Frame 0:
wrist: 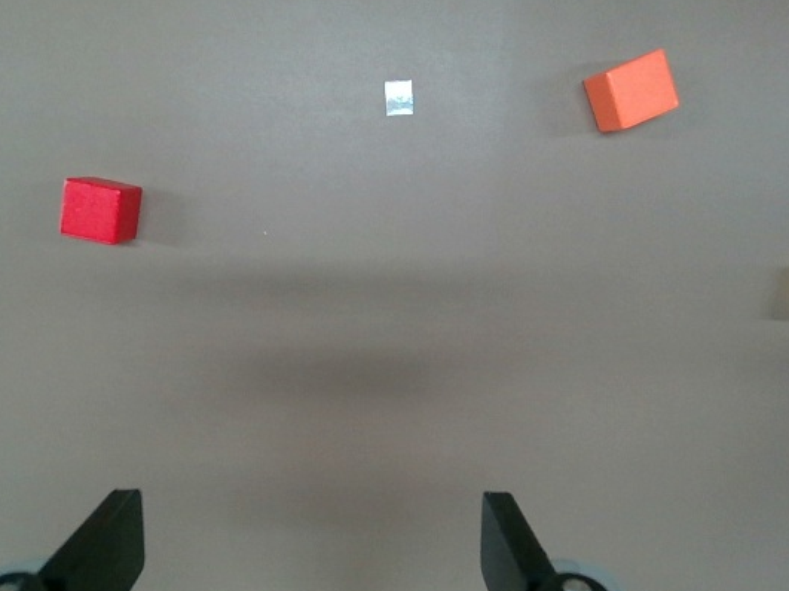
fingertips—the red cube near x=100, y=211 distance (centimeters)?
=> 40.5 centimeters from the fingertips.
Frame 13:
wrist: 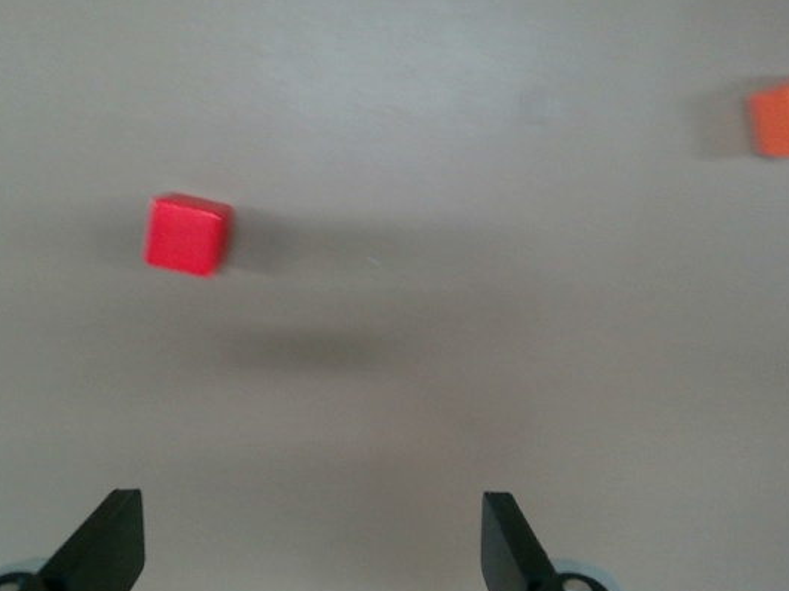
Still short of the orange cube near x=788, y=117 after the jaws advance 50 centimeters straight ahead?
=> No.
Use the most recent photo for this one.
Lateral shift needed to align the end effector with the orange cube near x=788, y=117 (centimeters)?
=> Should be 32.3 centimeters to the right.
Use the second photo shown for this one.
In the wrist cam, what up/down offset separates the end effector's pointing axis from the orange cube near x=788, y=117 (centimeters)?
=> Target offset 16.1 centimeters up.
